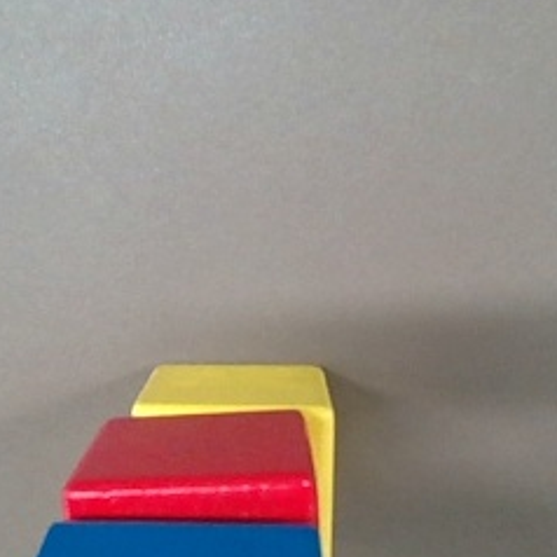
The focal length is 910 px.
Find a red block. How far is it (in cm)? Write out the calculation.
Location: (204, 464)
Endpoints: (81, 461), (313, 468)
Size in pixels = √((313 − 81)² + (468 − 461)²) = 232 px
Actual size ≈ 4.7 cm
Distance from the camera = focal length × actual size ÷ size in pixels = 910 × 4.7 ÷ 232 = 18.4 cm
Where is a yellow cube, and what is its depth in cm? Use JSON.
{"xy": [179, 392], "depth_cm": 23.4}
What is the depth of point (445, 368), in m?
0.266
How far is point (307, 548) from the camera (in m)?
0.158
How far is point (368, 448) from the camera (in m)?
0.272
